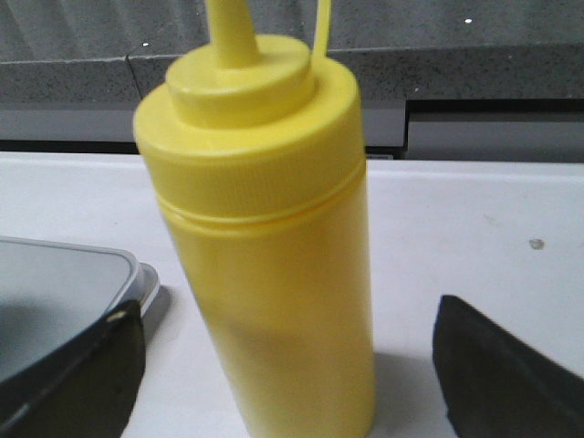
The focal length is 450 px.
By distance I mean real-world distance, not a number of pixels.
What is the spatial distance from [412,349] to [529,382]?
0.521 ft

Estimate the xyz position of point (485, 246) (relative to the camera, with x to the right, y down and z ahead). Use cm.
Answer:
(11.6, 2.3, 27.5)

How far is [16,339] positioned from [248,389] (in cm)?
14.4

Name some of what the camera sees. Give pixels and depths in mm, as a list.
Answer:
- bottle [275, 256]: 110 mm

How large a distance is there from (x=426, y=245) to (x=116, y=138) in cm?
31.5

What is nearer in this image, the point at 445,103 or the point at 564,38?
the point at 564,38

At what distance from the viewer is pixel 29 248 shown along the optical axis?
0.280 meters

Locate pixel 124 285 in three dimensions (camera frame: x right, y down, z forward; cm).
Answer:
(-9.4, 4.2, 24.8)

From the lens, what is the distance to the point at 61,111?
1.432 feet

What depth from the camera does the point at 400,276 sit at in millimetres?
266

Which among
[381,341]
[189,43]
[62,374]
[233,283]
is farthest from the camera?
[189,43]

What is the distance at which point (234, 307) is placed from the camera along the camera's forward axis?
0.398ft

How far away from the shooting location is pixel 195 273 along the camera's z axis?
118mm

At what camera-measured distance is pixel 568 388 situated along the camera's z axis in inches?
2.91

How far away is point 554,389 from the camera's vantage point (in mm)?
74

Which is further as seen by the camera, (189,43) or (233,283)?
(189,43)

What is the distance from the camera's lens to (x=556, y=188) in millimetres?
306

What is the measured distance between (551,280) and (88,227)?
32.0 cm
